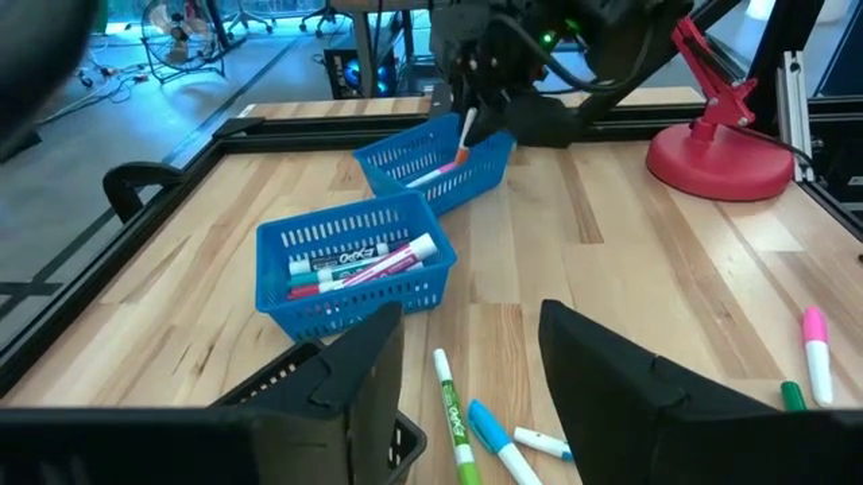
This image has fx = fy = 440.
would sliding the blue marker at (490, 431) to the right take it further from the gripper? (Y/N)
Y
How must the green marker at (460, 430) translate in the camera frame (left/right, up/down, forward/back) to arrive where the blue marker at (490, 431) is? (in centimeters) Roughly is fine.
2 cm right, 0 cm down, 0 cm back
